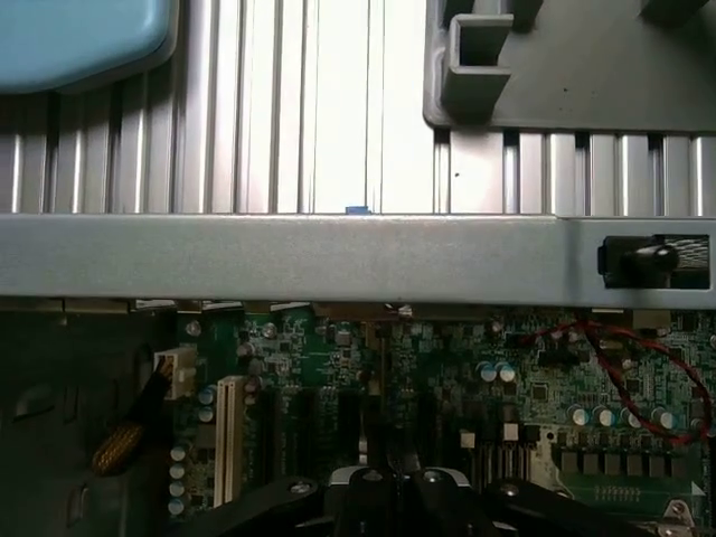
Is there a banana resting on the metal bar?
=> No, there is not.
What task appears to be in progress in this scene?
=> Computer hardware assembly or disassembly
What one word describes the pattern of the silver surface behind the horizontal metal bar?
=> Ridged
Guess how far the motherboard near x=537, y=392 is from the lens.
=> About 22.4cm.
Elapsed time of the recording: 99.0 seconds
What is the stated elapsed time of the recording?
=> 99.0 seconds
